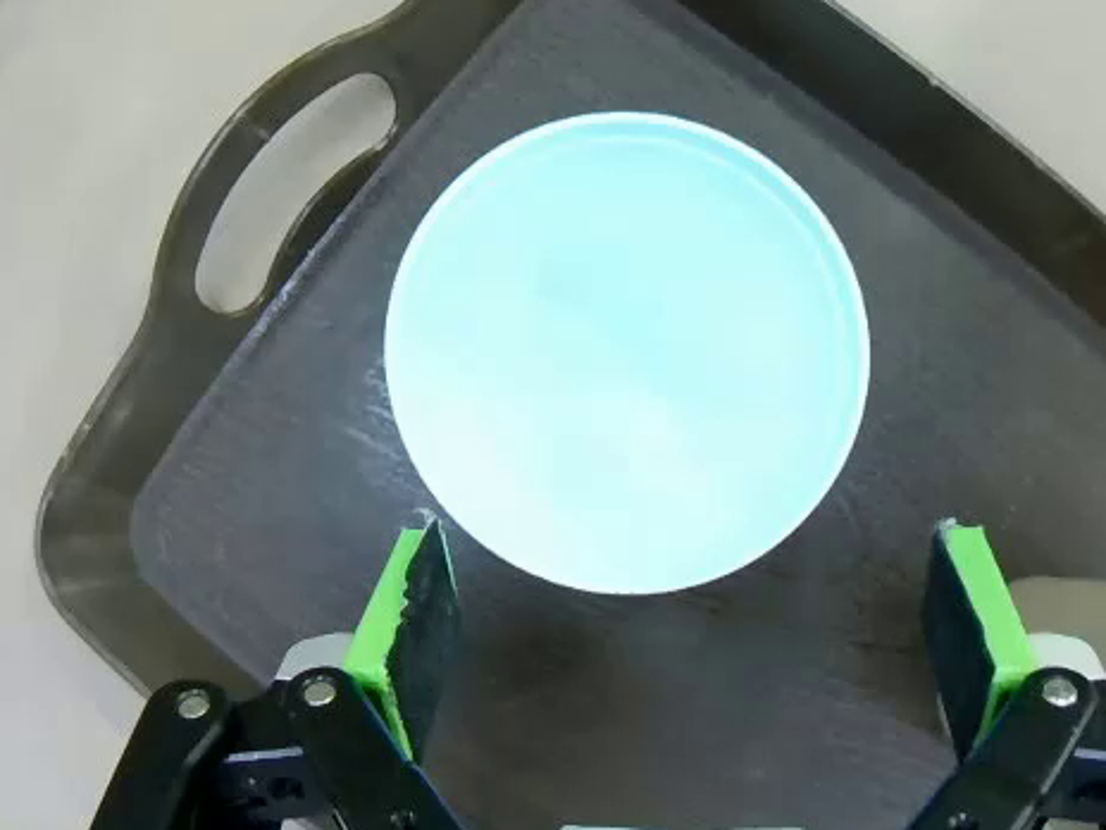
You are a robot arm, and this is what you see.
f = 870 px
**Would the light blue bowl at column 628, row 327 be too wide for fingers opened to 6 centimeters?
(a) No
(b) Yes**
(b)

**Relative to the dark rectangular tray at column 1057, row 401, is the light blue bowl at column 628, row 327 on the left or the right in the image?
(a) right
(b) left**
(b)

